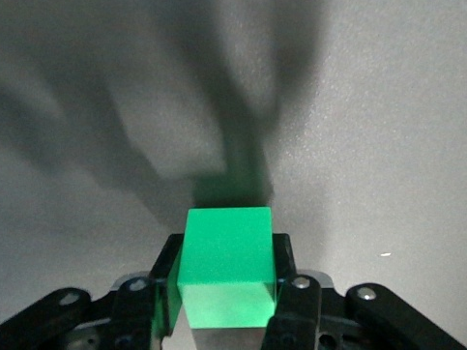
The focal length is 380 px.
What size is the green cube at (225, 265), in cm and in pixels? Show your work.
Real size ≈ 4.6 cm
Edge pixels: (225, 208), (227, 326)
Size in pixels = √((227 - 225)² + (326 - 208)²) = 118 px
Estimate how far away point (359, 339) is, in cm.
10.4
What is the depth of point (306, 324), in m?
0.091
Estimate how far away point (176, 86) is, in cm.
12.2
